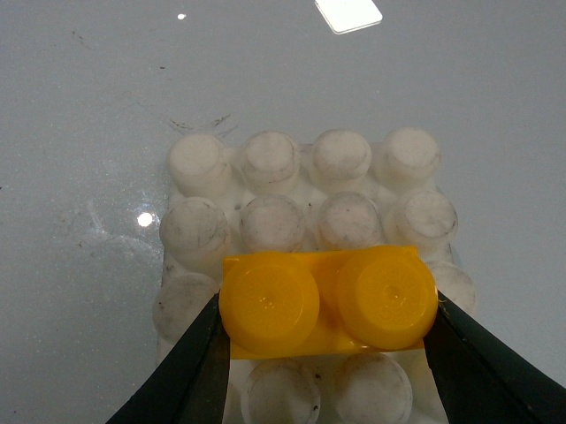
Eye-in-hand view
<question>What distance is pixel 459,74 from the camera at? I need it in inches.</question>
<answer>8.4</answer>
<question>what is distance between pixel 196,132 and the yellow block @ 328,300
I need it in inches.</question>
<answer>5.1</answer>
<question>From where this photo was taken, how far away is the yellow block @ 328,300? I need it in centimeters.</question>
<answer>9.7</answer>
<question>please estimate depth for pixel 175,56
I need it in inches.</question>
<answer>8.3</answer>
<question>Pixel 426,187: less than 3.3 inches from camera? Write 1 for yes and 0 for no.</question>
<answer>0</answer>
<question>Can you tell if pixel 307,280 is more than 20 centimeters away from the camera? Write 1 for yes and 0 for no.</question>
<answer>0</answer>
